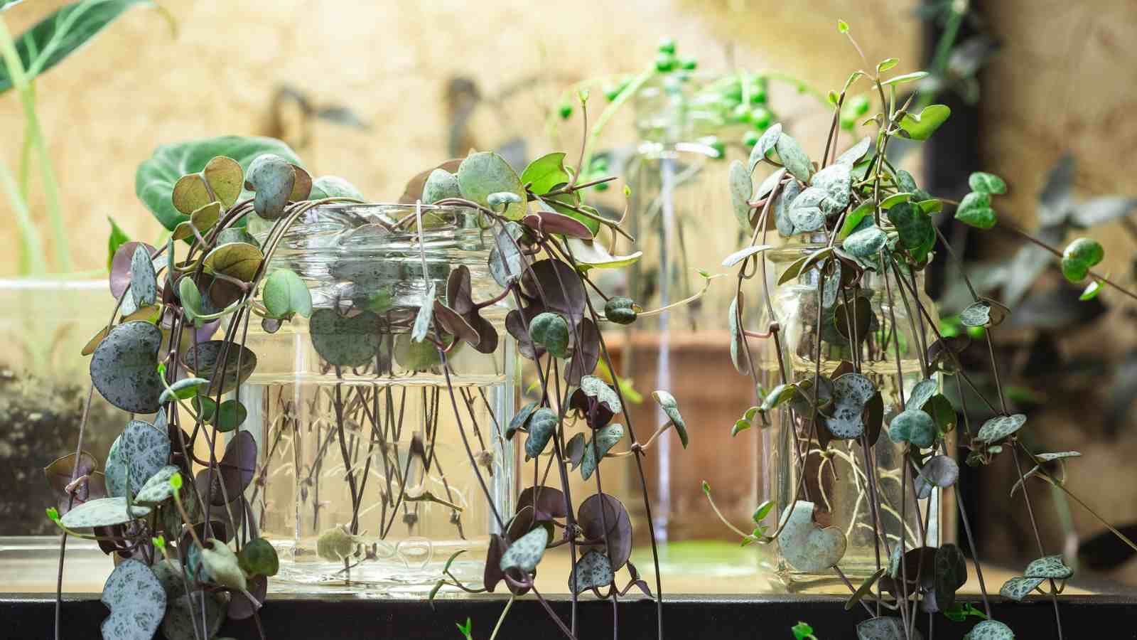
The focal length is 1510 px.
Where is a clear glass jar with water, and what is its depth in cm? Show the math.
Pixel: (380, 407)
Edge pixels: (373, 588), (386, 205)
Apparent span = √((386 − 373)² + (588 − 205)²) = 383 px
Actual span ≈ 10.4 cm
Depth = focal length × actual span / apparent span = 1510 × 10.4 / 383 = 41.0 cm
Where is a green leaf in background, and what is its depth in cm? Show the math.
Pixel: (195, 162)
Edge pixels: (134, 193), (274, 138)
Apparent span = √((274 − 134)² + (193 − 138)²) = 150 px
Actual span ≈ 4.8 cm
Depth = focal length × actual span / apparent span = 1510 × 4.8 / 150 = 48.3 cm
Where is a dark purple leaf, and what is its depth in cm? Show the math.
Pixel: (612, 525)
Edge pixels: (589, 496), (627, 560)
Apparent span = √((627 − 589)² + (560 − 496)²) = 74 px
Actual span ≈ 1.9 cm
Depth = focal length × actual span / apparent span = 1510 × 1.9 / 74 = 38.8 cm
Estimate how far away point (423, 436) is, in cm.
41.5
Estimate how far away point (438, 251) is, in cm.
40.5
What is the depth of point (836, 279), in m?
0.39
